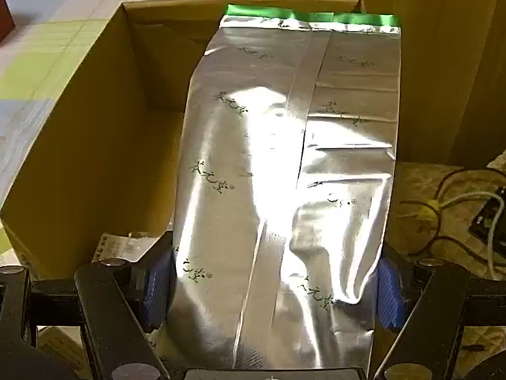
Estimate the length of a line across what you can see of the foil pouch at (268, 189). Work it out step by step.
Real size ≈ 6.1 cm
Edges: (178, 181), (392, 201)
Size in the image = √((392 - 178)² + (201 - 181)²) = 215 px
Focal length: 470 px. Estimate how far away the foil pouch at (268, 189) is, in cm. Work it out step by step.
Depth = focal length × real size / size in the image = 470 × 6.1 / 215 = 13.3 cm
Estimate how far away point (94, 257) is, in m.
0.325
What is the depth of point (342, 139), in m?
0.133
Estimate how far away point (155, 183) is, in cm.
39.6
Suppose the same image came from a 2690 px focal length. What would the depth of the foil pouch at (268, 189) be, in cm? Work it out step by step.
Depth = focal length × real size / size in the image = 2690 × 6.1 / 215 = 76.3 cm
